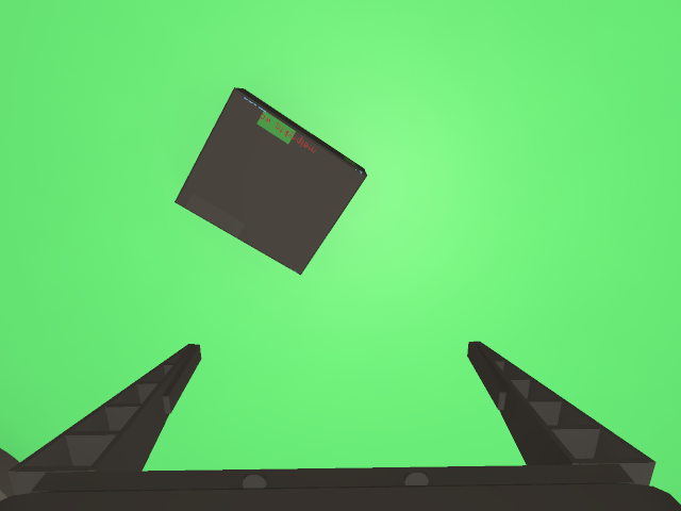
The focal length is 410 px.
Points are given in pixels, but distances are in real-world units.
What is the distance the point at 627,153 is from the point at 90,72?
234 millimetres

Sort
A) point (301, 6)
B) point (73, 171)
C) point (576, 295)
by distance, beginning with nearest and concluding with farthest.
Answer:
point (301, 6)
point (73, 171)
point (576, 295)

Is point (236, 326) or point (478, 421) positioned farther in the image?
point (478, 421)

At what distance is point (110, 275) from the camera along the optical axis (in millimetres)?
202

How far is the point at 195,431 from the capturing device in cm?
23.7

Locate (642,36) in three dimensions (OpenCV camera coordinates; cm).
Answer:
(12.3, -9.0, 16.9)

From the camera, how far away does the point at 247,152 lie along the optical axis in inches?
6.40

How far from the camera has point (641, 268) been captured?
0.206 m

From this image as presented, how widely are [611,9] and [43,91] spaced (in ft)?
0.769

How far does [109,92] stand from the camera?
6.81 inches

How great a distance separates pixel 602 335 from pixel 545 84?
134mm

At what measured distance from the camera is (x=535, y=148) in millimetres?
184

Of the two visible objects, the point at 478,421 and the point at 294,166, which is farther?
the point at 478,421

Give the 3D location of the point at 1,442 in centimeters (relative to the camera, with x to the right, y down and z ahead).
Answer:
(-19.4, 10.7, 23.7)

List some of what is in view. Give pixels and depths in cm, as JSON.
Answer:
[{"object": "box", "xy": [269, 182], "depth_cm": 16.7}]

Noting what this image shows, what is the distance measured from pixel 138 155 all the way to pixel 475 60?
0.491 ft

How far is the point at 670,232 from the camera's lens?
199 mm

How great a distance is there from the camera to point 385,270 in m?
0.204
